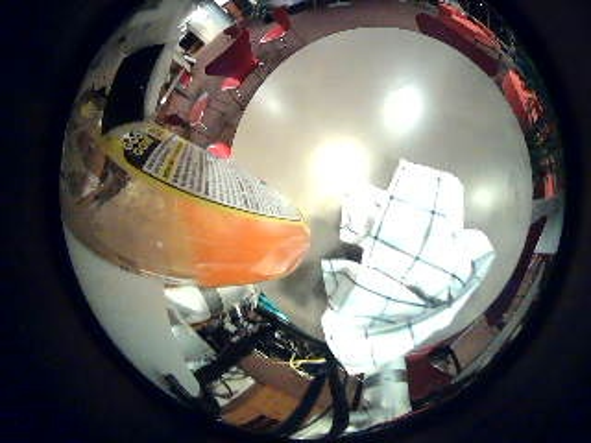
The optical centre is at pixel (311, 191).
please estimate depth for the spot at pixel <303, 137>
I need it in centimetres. It's 29.2 cm away.
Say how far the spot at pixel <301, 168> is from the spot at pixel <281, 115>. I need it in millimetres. It comes to 162 mm.
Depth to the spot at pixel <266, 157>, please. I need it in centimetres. It's 31.3 cm away.
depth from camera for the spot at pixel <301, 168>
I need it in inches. The camera is 11.0 in from the spot at pixel <301, 168>.
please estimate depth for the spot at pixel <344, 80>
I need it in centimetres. Approximately 28.7 cm.
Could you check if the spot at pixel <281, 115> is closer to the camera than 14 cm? No.
